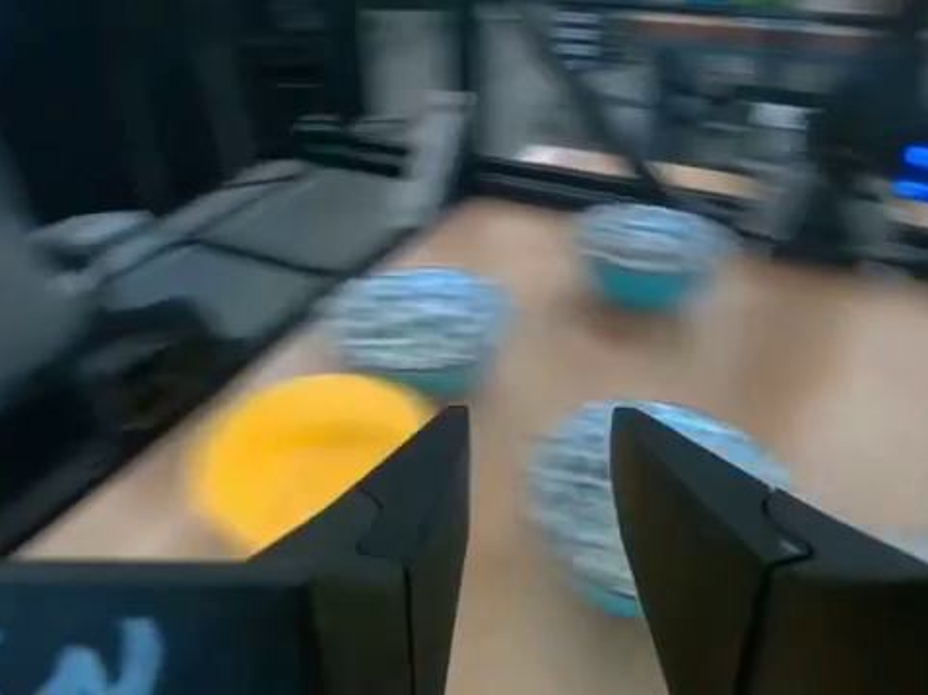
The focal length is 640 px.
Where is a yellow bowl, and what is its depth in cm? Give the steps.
Location: (309, 433)
Edge pixels: (204, 516), (375, 379)
Size in the image = sqrt((375 - 204)**2 + (516 - 379)**2) = 219 px
Real size ~ 12.2 cm
Distance from the camera = focal length * real size / size in the image = 640 * 12.2 / 219 = 35.7 cm
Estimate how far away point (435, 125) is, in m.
0.720
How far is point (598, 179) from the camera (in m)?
0.746
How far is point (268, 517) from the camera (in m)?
0.359
